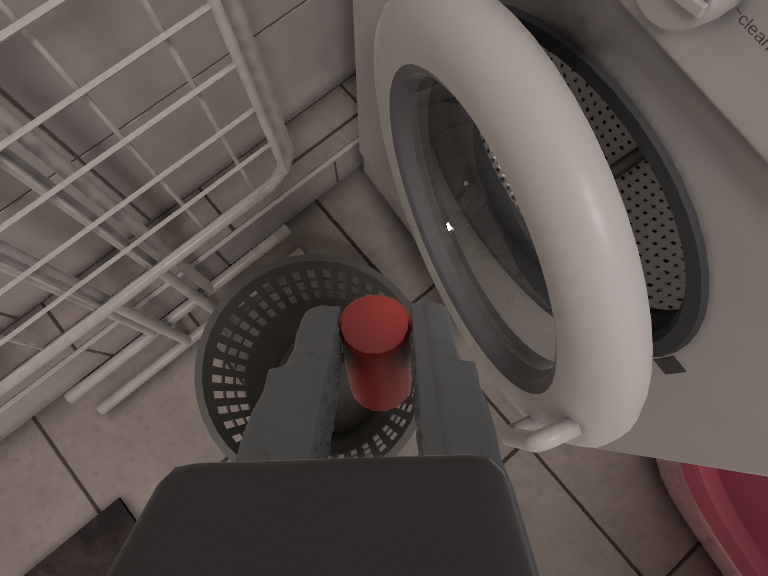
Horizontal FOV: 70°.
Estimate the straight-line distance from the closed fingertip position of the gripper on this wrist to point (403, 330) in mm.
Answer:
18

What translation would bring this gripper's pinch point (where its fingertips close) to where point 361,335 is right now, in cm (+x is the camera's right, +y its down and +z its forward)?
(-0.4, 0.1, -1.7)

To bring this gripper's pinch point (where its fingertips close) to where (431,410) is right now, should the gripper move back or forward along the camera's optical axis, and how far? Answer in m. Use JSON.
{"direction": "back", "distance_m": 0.057}

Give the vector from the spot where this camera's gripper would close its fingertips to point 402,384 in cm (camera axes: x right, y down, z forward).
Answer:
(0.8, 1.8, 0.2)

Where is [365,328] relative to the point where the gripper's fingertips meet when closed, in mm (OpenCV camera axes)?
(-3, -1, -16)

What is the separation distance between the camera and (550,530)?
0.893 m

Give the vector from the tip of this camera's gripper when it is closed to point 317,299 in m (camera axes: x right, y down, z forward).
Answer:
(-0.098, 0.005, 0.652)

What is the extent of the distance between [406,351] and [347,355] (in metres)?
0.017

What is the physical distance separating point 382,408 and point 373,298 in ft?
0.138

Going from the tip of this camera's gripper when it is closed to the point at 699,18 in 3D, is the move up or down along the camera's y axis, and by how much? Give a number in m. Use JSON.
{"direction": "up", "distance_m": 0.122}

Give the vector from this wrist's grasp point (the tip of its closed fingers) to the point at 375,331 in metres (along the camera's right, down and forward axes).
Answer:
(0.000, 0.000, -0.016)

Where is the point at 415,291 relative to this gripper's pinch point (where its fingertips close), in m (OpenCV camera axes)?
(0.059, -0.006, 0.808)

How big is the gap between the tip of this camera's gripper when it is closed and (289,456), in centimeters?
7.3

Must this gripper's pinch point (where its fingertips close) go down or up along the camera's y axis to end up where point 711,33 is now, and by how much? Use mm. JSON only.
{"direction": "up", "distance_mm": 126}

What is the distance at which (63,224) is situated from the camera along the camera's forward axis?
0.748 meters

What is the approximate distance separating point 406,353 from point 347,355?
0.055ft

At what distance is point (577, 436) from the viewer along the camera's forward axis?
16.31 inches

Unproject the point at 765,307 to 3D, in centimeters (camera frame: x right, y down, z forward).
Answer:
(23.1, 1.2, 33.0)

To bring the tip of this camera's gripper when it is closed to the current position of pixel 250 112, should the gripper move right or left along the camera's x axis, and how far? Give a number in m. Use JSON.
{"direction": "left", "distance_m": 0.127}

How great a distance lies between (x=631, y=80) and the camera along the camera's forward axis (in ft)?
1.034
